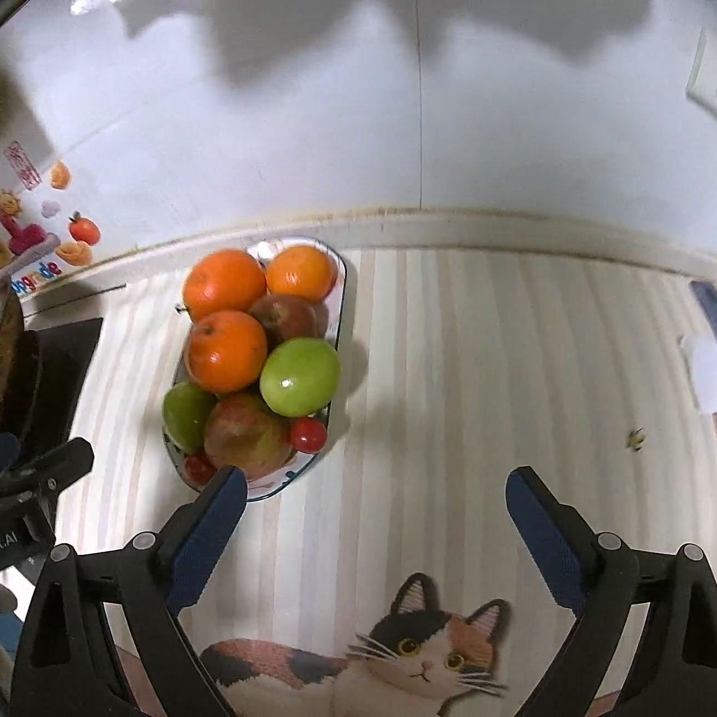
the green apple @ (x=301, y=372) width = 5.5 centimeters
